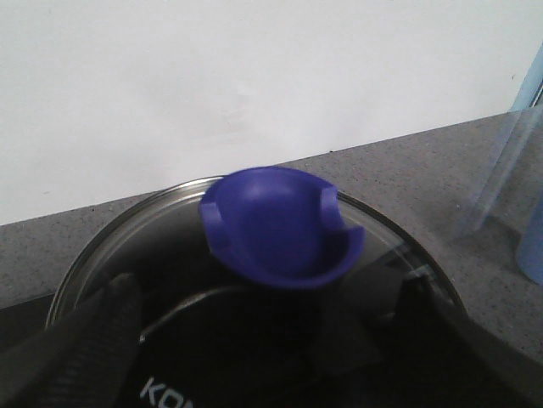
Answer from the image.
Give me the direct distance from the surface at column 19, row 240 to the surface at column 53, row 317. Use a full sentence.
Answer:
distance from the surface at column 19, row 240 to the surface at column 53, row 317 is roughly 0.260 metres
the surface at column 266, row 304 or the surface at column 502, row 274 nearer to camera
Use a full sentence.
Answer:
The nearer to the camera, of the surface at column 266, row 304 and the surface at column 502, row 274, is the surface at column 266, row 304.
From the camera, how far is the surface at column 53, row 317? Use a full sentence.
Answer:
The depth of the surface at column 53, row 317 is 0.163 metres.
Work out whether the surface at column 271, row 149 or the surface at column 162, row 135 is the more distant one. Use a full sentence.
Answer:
Between the surface at column 162, row 135 and the surface at column 271, row 149, the one that lies farther from the camera is the surface at column 271, row 149.
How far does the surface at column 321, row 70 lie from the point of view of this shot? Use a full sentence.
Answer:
The surface at column 321, row 70 is at a depth of 0.459 metres.
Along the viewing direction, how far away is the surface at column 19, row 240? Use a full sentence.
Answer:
Measured from the camera, the surface at column 19, row 240 is 0.381 metres away.
